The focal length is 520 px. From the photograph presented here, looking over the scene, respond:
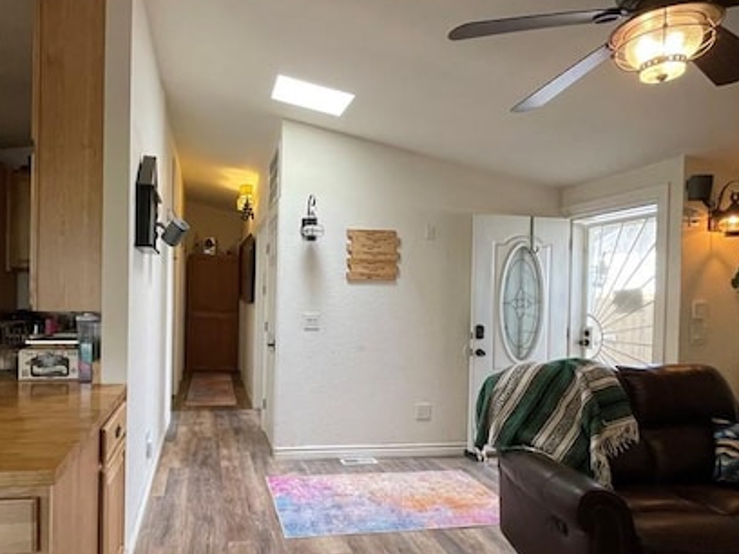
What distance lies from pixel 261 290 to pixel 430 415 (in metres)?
2.27

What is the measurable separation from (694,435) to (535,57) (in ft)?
6.61

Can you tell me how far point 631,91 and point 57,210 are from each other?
117 inches

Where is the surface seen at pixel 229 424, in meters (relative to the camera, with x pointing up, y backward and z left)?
(-1.50, -5.02, 1.44)

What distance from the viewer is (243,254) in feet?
24.2

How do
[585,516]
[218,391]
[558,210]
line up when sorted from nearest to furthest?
[585,516] < [558,210] < [218,391]

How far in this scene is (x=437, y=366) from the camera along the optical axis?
446 cm

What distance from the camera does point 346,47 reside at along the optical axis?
282cm

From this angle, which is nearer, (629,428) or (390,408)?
(629,428)

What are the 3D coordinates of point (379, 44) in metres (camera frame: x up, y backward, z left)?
(1.20, -2.74, -0.03)

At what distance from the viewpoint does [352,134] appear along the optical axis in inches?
168

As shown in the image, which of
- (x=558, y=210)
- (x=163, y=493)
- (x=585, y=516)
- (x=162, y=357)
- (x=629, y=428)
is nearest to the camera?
(x=585, y=516)

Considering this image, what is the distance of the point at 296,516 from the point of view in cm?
299

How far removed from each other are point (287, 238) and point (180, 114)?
1.42m

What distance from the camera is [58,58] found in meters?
2.11

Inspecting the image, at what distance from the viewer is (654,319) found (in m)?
3.92

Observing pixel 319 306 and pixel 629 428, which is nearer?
pixel 629 428

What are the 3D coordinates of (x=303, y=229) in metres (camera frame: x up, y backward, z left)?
(0.38, -4.08, 0.55)

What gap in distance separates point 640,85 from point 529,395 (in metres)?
1.72

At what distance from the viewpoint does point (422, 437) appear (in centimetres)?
441

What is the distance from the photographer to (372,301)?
4.33 m

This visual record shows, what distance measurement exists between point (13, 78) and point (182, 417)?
349 centimetres

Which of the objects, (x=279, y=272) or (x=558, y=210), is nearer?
(x=279, y=272)
